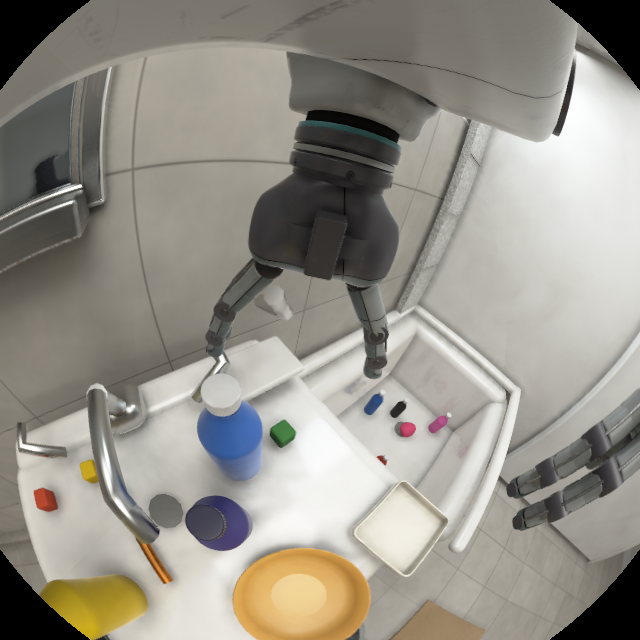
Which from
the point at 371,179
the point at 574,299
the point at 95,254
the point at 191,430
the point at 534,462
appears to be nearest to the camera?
the point at 371,179

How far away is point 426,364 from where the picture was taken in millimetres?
1273

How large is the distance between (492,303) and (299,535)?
1250mm

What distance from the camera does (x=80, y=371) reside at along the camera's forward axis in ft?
0.94

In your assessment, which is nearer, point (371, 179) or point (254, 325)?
point (371, 179)

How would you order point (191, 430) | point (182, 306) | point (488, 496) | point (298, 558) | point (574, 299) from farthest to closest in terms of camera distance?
point (574, 299)
point (488, 496)
point (182, 306)
point (191, 430)
point (298, 558)

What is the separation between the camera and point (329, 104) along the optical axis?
7.4 centimetres

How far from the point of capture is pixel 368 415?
1.25 metres

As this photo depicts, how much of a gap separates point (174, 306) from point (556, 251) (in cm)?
140.4

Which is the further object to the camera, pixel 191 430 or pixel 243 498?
pixel 191 430

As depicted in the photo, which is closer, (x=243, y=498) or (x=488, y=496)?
(x=243, y=498)

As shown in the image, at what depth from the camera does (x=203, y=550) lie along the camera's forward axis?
187mm

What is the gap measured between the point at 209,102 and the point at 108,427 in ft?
1.43

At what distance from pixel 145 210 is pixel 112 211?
0.174 ft

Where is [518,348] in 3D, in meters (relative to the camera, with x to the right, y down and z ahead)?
(1.038, 0.149, 0.931)

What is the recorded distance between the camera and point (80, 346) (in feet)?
0.89

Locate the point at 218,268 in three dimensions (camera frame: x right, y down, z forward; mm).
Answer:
(-193, -98, 416)

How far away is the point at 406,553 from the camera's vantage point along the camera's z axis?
0.737 feet

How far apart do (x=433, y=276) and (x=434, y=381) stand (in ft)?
2.00

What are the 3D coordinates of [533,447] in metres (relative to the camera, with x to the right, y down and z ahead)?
(1.250, 0.746, 0.839)

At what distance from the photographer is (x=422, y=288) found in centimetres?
122.7

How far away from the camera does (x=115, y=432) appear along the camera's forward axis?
0.26m

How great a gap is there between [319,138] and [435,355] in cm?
132.9
